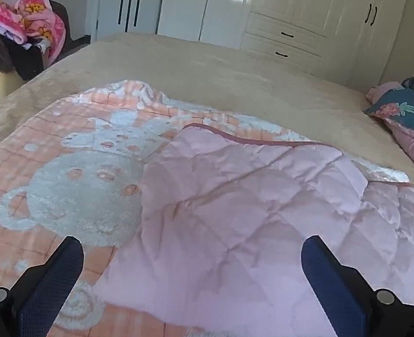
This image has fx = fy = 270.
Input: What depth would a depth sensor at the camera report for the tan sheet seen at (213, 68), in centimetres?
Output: Approx. 104.6 cm.
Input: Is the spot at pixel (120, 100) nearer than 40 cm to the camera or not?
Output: Nope.
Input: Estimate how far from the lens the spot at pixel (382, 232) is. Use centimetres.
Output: Approx. 28.2 cm.
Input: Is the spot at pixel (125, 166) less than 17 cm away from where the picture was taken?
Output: Nope.
